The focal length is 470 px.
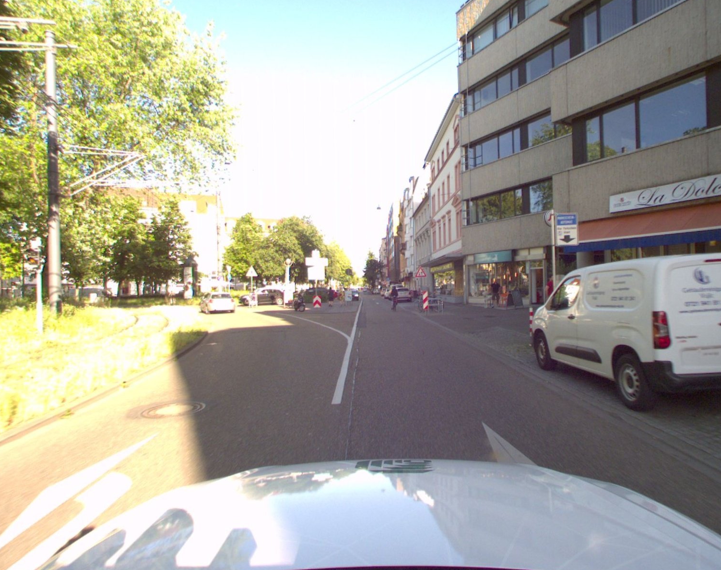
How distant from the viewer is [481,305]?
30.3 metres

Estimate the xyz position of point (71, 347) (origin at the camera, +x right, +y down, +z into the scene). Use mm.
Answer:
(-7656, 1655, 12925)

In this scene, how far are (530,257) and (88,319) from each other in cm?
2311

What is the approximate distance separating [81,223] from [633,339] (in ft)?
104

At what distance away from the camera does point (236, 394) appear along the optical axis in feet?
22.5

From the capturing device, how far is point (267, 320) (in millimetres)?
22796

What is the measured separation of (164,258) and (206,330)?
40.1m

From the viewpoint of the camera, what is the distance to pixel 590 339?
6.36 m

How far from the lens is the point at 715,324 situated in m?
4.91

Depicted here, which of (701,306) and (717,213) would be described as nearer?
(701,306)

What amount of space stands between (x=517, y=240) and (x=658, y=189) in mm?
14910

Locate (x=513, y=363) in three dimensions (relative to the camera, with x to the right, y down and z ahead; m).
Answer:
(2.97, 1.49, 8.83)

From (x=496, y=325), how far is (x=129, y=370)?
1222 cm

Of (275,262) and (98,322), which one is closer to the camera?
(98,322)

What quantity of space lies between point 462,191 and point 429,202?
65.4ft

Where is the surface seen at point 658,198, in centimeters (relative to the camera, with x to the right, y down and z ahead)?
(907, -257, 1355)

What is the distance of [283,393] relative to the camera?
22.4 feet

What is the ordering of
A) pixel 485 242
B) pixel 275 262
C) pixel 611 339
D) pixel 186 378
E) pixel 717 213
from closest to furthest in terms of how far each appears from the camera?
pixel 611 339, pixel 186 378, pixel 717 213, pixel 485 242, pixel 275 262

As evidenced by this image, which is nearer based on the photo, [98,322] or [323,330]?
[323,330]

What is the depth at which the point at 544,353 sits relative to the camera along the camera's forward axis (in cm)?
809

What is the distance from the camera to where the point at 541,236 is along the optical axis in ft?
87.8

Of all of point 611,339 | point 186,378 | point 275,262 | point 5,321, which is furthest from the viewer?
point 275,262

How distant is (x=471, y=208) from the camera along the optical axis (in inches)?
1325
